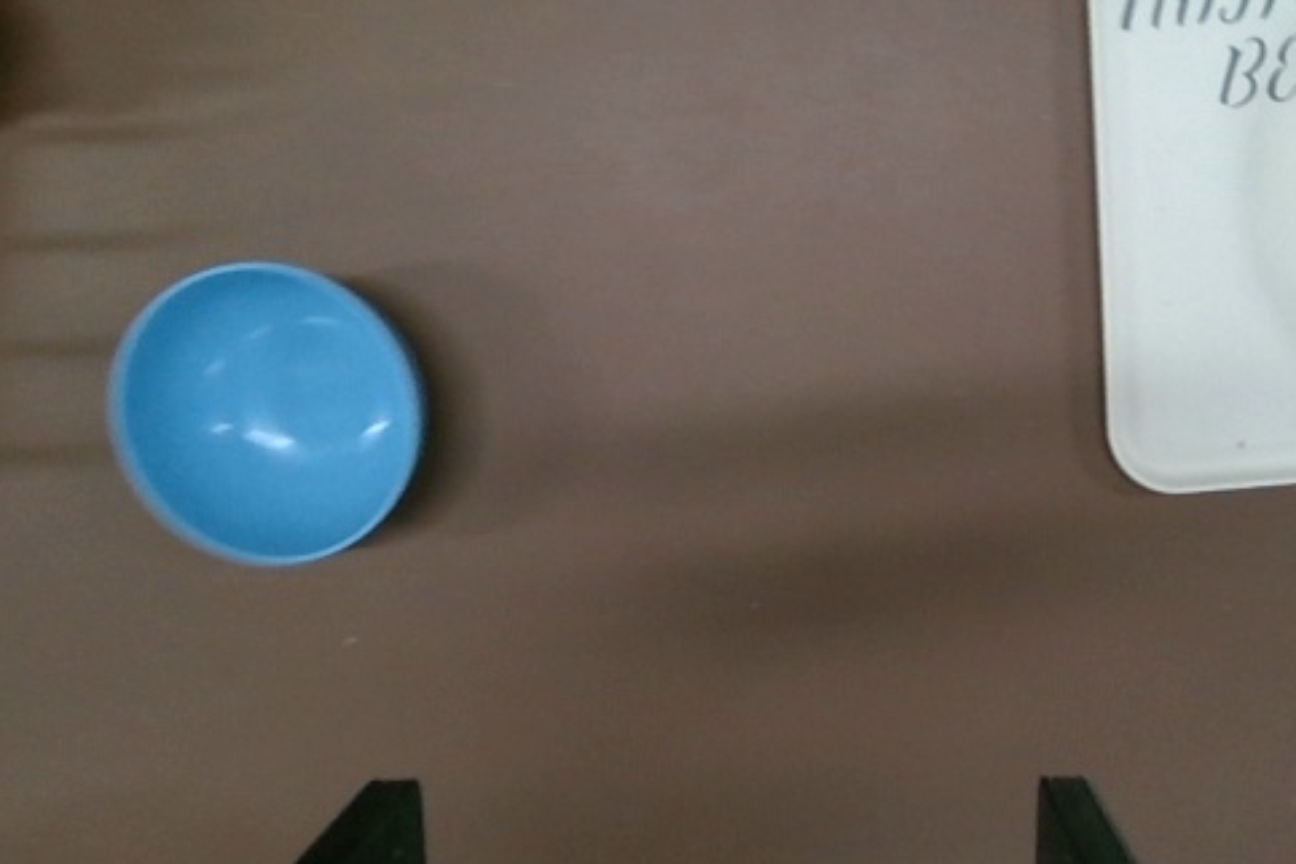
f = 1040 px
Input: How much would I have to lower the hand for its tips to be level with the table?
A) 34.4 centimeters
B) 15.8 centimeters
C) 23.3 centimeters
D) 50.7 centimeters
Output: A
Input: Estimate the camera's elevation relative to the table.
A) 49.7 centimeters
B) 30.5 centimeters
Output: A
